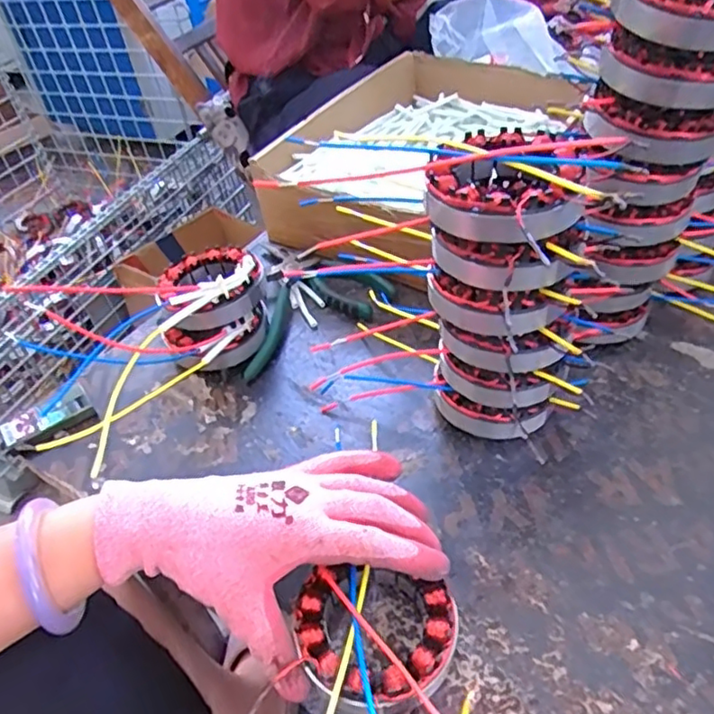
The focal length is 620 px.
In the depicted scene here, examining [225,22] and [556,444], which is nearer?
[556,444]

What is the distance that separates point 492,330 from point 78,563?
257mm

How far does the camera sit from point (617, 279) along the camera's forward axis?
1.448ft

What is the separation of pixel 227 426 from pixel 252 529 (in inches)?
6.49

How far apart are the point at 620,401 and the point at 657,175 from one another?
0.162 metres

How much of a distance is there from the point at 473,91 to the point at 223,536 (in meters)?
0.624

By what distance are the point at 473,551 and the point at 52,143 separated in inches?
65.26

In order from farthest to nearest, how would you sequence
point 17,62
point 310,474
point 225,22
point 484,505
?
1. point 17,62
2. point 225,22
3. point 484,505
4. point 310,474

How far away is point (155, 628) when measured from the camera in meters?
0.433

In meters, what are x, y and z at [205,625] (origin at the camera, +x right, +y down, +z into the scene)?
(-0.163, 0.289, 0.666)

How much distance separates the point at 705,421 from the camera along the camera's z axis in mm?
439

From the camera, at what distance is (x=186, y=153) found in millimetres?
1276

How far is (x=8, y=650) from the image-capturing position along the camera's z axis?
0.317m

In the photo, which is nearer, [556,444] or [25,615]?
[25,615]

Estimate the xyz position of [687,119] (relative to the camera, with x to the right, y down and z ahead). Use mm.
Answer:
(196, -141, 367)

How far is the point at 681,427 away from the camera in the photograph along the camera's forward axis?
436 millimetres

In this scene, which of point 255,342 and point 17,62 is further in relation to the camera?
point 17,62

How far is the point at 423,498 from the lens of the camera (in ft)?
1.361

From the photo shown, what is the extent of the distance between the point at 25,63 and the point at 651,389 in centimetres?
159.2

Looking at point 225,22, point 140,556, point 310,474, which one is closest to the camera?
point 140,556

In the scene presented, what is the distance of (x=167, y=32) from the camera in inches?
46.38

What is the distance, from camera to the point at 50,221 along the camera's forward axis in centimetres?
153.0

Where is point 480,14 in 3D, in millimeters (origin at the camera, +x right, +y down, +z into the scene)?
(142, -396, 714)
